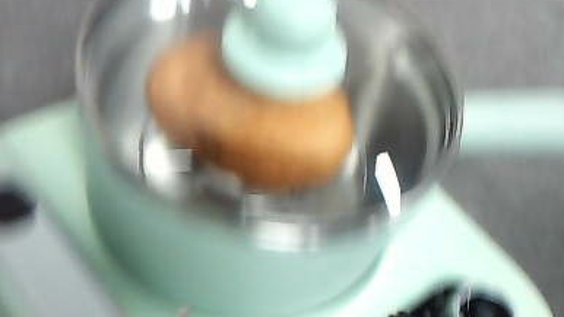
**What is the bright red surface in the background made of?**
It's grey, not red; it looks like fabric.

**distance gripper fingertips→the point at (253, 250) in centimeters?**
10.5 cm

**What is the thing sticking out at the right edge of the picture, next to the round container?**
The pot's handle

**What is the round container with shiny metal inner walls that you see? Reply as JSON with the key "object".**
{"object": "pot"}

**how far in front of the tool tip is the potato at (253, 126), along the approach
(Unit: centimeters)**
14.6 cm

